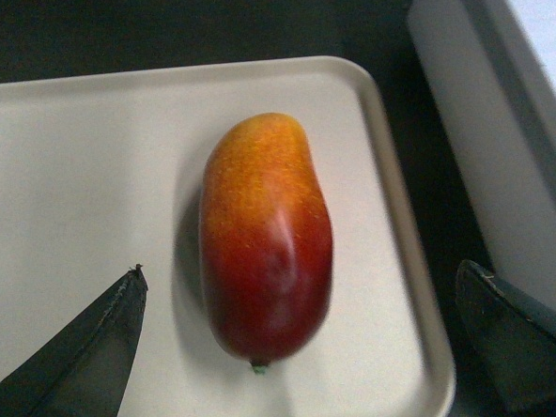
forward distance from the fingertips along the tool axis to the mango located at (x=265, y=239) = 1.6 in
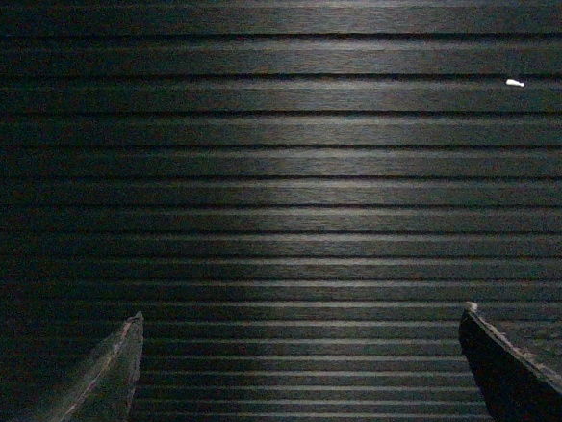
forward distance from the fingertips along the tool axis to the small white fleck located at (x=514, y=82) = 7.3 in
